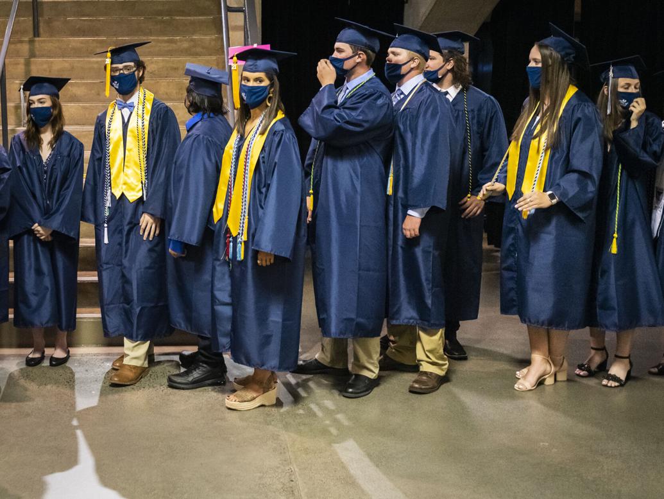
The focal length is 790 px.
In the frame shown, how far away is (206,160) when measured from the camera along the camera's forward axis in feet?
12.0

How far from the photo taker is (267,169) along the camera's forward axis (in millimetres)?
3432

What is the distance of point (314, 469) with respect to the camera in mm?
2916

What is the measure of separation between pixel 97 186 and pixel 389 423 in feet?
6.28

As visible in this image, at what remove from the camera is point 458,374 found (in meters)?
4.19

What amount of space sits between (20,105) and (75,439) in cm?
401

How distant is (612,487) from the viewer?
110 inches

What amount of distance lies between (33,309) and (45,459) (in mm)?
1372

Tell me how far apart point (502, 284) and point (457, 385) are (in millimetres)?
564

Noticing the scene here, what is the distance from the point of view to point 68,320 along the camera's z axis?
4.23m

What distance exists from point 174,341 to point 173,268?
84cm

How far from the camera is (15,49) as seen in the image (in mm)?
6957

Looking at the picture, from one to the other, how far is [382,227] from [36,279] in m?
1.88

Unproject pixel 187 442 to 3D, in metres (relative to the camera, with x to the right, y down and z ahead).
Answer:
(-0.58, 0.77, 3.17)

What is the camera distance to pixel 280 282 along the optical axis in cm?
345

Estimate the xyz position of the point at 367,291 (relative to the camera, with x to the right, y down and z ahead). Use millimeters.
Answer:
(168, 194, 3689)

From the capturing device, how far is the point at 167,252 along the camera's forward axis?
3891 millimetres

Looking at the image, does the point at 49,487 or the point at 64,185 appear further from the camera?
the point at 64,185

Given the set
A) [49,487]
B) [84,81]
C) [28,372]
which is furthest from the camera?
[84,81]

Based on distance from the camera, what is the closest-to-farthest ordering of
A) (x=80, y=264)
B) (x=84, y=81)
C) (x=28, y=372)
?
(x=28, y=372), (x=80, y=264), (x=84, y=81)

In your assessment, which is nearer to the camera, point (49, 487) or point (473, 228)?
point (49, 487)

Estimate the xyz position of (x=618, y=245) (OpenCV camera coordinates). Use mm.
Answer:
(1409, -22, 3895)
